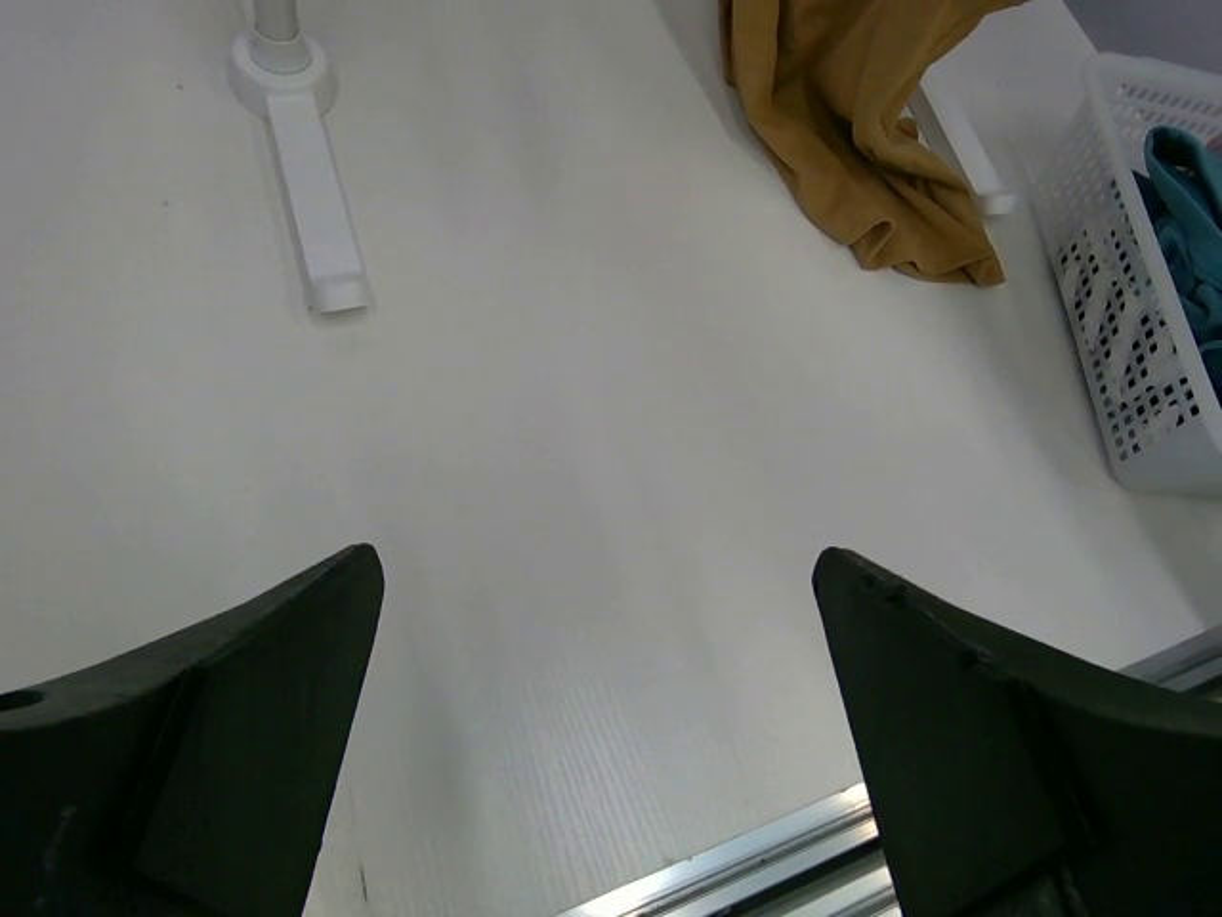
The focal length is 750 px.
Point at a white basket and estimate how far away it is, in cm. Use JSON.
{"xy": [1152, 392], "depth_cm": 48.3}
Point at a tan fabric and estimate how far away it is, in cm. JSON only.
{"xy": [825, 71], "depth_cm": 52.0}
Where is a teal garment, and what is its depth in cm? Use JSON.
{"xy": [1180, 191], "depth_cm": 48.1}
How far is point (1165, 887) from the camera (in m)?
0.061
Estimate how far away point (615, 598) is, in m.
0.405
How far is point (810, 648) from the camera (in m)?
0.421
